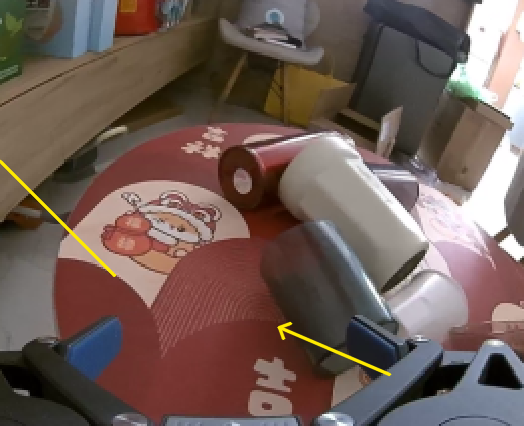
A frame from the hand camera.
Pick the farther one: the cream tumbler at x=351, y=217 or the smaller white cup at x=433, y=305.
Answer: cream tumbler
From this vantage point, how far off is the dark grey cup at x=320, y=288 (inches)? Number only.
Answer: 8
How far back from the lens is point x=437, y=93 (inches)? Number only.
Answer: 60
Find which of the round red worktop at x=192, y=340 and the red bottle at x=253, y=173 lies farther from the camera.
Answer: red bottle
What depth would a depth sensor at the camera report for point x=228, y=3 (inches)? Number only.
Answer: 63
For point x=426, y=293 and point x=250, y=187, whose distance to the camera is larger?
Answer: point x=250, y=187
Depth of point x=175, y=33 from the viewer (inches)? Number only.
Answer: 45
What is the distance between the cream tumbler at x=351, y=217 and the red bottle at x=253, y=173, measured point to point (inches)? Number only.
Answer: 4
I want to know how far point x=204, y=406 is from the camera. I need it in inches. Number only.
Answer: 7
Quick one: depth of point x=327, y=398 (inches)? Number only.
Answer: 8
